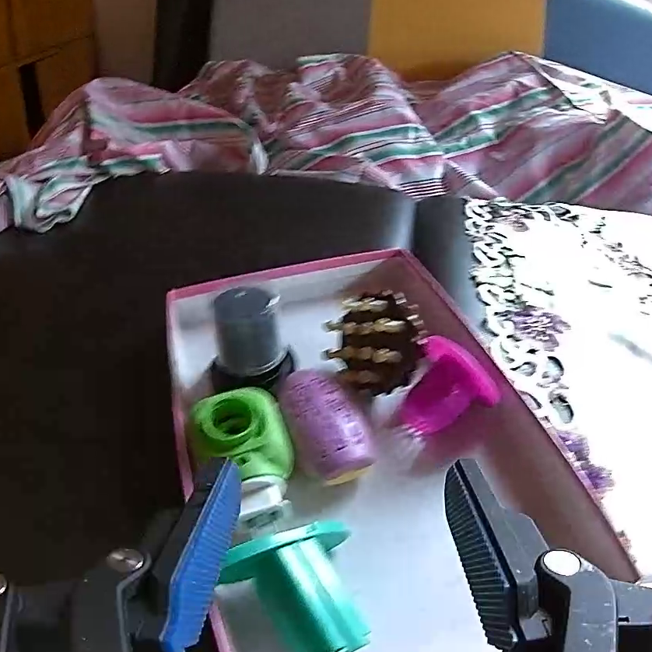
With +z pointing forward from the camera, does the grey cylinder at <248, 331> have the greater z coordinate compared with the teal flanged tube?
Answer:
yes
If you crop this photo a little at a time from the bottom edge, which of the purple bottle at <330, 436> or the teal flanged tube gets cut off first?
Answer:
the teal flanged tube
